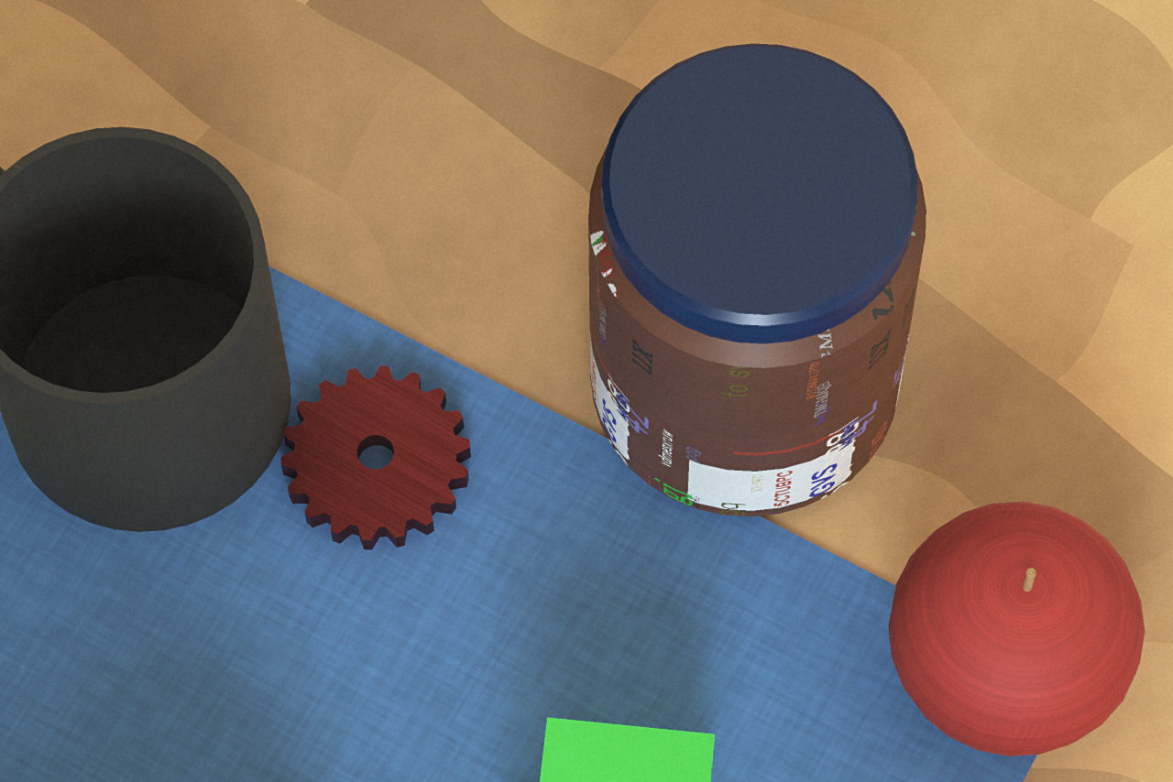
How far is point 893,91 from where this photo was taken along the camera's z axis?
1.141 meters

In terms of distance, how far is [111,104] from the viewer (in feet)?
3.743

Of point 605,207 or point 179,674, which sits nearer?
point 605,207

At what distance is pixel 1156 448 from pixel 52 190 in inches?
12.37

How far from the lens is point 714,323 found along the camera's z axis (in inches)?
38.42

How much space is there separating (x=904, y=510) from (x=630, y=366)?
0.355 feet

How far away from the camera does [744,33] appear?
114.9cm

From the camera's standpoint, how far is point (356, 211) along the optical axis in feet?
3.695

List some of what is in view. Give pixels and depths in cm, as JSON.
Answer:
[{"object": "gear", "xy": [389, 486], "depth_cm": 108.2}]

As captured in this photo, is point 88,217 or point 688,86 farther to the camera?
point 88,217

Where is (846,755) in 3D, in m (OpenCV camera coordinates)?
(0.070, 0.099, 1.058)

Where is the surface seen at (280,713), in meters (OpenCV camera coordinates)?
(-0.083, 0.088, 1.063)

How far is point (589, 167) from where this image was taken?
1.132 metres

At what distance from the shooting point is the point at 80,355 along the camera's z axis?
1.103 metres

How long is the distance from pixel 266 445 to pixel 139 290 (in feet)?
0.214

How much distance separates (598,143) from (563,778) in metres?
0.213

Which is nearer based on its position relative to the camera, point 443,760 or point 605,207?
point 605,207

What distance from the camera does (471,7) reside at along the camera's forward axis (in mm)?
1153
